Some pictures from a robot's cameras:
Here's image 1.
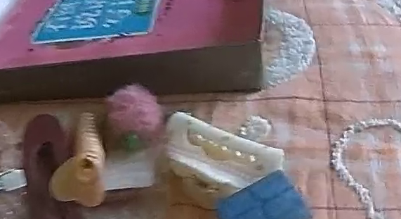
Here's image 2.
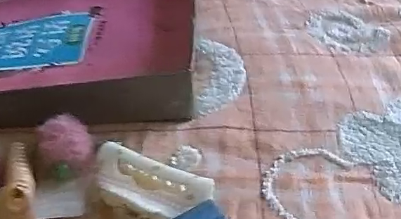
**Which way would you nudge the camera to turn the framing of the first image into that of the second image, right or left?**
Right.

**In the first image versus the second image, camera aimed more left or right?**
Left.

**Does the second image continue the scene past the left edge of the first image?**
No.

